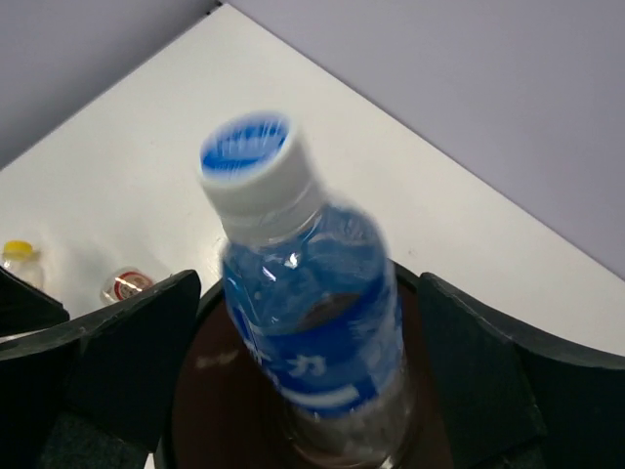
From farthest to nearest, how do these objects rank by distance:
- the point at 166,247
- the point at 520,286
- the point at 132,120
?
the point at 132,120 > the point at 166,247 > the point at 520,286

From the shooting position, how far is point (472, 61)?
0.403 metres

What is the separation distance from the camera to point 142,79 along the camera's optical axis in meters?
0.672

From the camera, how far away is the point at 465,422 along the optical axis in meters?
0.100

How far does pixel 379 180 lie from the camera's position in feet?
1.792

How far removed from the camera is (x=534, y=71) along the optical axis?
1.173 ft

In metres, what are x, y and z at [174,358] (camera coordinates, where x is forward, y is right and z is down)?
(0.126, -0.049, 0.042)

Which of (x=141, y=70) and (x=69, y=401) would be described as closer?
(x=69, y=401)

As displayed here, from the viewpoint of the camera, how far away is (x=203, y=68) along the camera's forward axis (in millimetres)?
665

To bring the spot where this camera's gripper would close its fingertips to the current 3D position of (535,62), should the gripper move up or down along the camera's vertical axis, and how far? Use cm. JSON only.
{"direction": "up", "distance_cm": 17.6}

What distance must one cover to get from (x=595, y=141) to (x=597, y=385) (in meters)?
0.396

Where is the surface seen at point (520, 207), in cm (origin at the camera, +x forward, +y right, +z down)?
(50.8, 26.5, -3.2)

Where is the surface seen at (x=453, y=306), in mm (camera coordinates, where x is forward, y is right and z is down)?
(109, 38, 21)

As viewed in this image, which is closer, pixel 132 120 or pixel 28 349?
pixel 28 349

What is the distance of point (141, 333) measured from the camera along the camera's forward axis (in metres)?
0.103

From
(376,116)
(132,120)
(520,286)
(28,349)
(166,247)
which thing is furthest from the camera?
(132,120)

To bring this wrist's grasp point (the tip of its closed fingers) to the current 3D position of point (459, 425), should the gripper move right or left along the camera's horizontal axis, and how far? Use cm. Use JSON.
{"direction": "right", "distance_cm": 4.4}

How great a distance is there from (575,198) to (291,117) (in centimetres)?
40.2

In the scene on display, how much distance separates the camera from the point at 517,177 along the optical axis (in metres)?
0.473

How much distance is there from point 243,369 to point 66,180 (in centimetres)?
49.8

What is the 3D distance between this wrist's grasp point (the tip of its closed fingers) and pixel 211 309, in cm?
12.9

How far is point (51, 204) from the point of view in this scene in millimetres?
591

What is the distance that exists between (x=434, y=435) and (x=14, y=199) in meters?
0.685

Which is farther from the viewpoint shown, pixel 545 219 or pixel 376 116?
pixel 376 116

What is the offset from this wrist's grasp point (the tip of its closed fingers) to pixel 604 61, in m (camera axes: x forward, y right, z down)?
(0.157, 0.235, -0.157)

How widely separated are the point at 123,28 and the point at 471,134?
619 millimetres

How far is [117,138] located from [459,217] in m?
0.550
